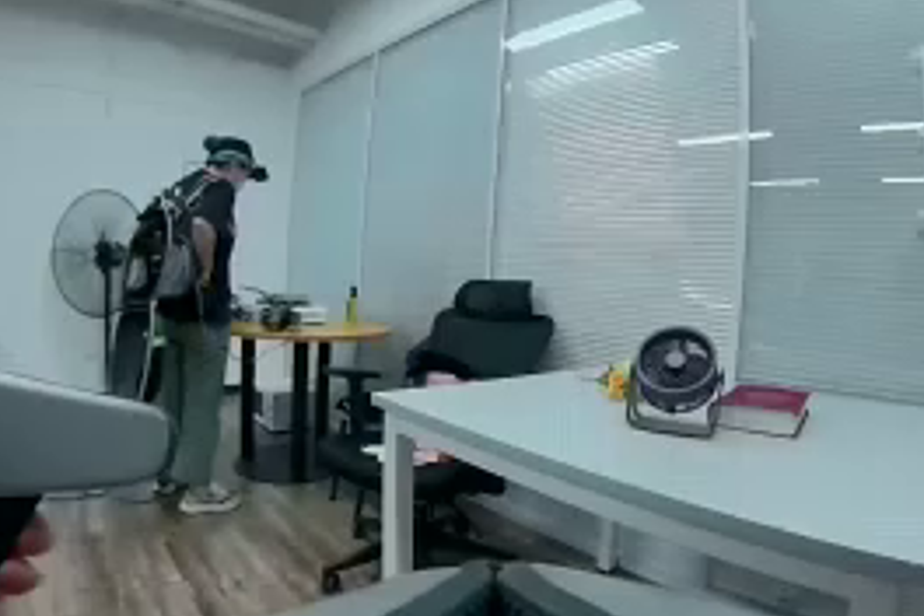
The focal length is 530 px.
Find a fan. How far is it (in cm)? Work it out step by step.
Pixel: (673, 390)
Opposite edges: (633, 373), (719, 386)
Span in pixels = √((719 − 633)² + (386 − 373)²) = 87 px
Actual span ≈ 15.7 cm
Distance = focal length × actual span / span in pixels = 530 × 15.7 / 87 = 95.6 cm
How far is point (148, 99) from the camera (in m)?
3.30
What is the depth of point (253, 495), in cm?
226.6
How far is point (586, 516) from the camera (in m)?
1.98
